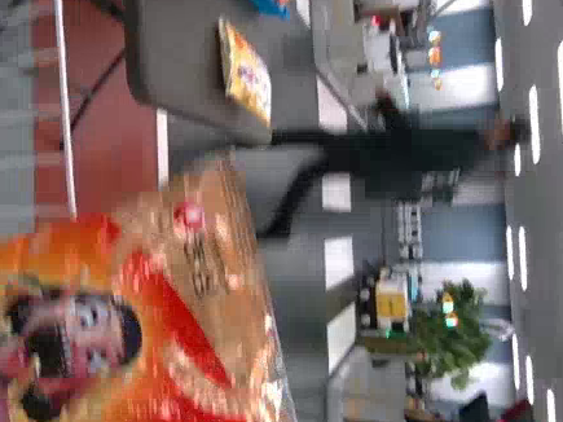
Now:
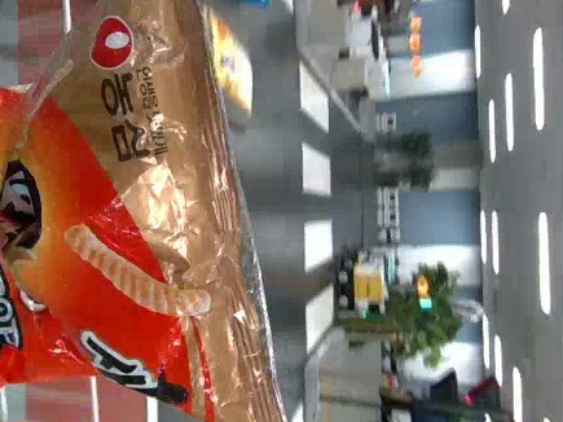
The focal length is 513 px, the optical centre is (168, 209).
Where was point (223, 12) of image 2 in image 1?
[238, 24]
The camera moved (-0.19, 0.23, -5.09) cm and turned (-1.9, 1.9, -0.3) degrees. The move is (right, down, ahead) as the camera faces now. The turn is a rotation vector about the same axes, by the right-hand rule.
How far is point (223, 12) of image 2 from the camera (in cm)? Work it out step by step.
Same point in image 1: (238, 24)
Lens distortion: small
Corrected for the turn = (238, 24) rotated by (1.9, -1.9, 0.3) degrees = (223, 6)
Parallax in y = 6 - 12 = -6 px, too small to triangulate
Depth ≈ 136.9 cm
